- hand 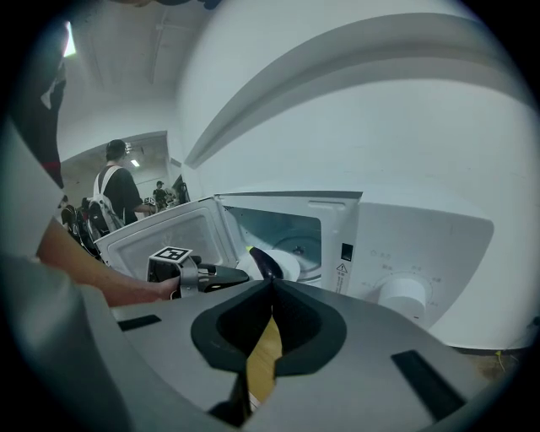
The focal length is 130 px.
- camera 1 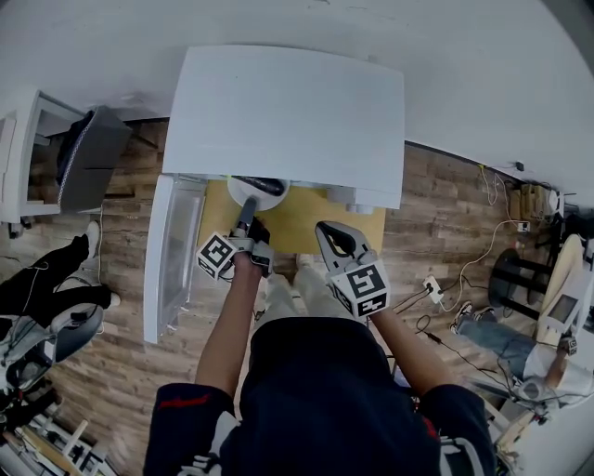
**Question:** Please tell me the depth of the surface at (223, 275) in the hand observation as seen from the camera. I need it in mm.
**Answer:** Looks like 219 mm.

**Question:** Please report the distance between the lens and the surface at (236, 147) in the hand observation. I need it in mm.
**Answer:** Its depth is about 958 mm.

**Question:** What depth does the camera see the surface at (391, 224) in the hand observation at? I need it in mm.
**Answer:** That's 63 mm.

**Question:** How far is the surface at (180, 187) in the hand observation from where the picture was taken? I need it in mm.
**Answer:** Depth: 2007 mm.

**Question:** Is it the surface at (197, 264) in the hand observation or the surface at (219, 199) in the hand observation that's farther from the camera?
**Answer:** The farther one is the surface at (219, 199) in the hand observation.

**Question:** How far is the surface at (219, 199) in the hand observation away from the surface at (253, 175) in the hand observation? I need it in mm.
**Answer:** About 664 mm, straight-line.

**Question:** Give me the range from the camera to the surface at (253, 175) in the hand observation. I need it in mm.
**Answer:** The surface at (253, 175) in the hand observation sits about 935 mm away.

